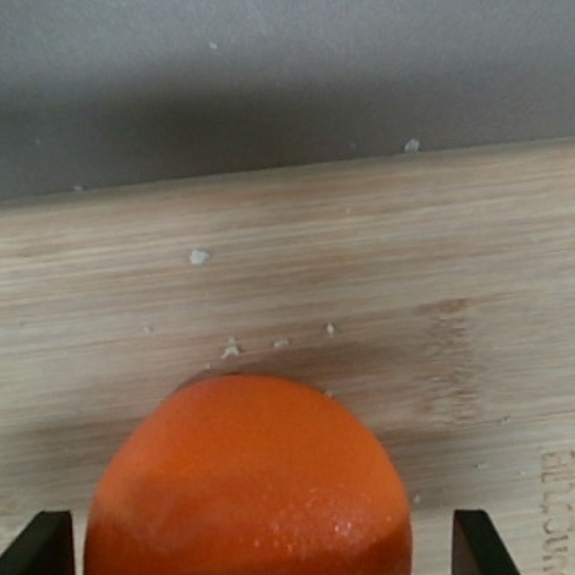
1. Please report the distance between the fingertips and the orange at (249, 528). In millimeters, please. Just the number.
37
